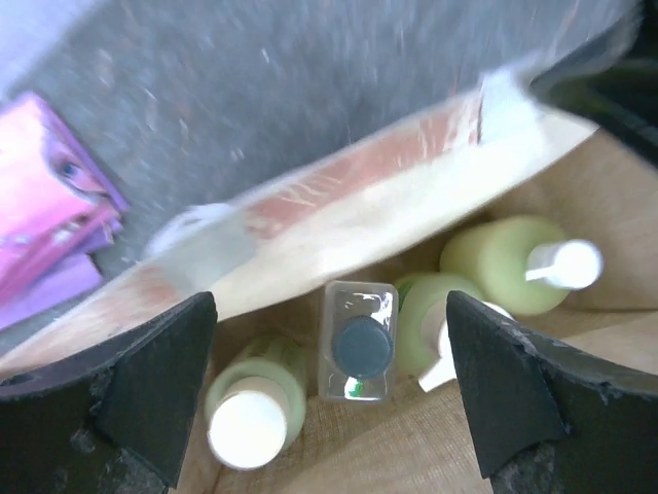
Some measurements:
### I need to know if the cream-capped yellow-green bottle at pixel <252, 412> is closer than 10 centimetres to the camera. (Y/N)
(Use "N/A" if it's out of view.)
N

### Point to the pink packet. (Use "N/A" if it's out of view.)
<46, 206>

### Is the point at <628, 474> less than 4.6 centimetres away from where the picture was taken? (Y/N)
N

